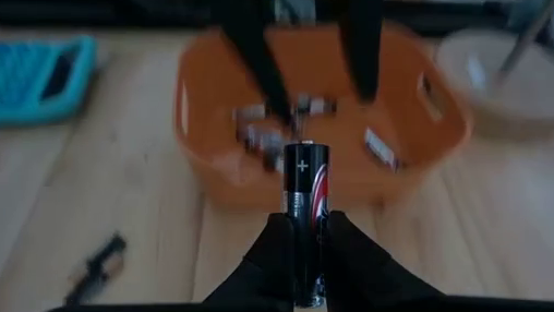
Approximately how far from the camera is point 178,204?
0.931ft

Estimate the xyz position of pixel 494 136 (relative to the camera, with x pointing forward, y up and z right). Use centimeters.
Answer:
(34.7, 1.8, 20.9)

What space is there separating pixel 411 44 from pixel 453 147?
0.381ft

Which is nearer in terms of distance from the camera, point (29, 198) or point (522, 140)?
point (29, 198)

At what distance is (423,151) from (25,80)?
374 millimetres

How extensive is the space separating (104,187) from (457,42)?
391mm

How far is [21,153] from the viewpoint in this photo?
307 mm

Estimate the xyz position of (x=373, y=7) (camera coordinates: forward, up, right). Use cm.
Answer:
(10.1, 4.2, 2.7)

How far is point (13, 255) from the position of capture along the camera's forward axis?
24.7 cm

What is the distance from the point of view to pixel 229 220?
27.7 centimetres

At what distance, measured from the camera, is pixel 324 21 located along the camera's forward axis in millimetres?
458

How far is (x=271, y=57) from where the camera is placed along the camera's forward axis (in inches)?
4.18

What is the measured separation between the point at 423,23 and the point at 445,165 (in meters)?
0.214

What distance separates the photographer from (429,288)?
6.2 centimetres

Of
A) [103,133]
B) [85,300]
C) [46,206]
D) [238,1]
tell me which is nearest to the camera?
[238,1]

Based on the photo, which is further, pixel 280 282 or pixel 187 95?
pixel 187 95

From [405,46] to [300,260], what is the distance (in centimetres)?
27.1

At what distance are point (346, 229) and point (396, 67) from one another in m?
0.271

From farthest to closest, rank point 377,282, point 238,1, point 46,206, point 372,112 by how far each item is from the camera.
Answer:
point 372,112 > point 46,206 > point 238,1 > point 377,282

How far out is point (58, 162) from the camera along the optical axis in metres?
0.304

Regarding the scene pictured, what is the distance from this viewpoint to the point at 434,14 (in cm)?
47.5

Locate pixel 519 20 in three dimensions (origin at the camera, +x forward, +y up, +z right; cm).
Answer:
(46.1, 17.2, 30.7)

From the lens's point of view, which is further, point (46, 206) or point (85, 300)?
point (46, 206)
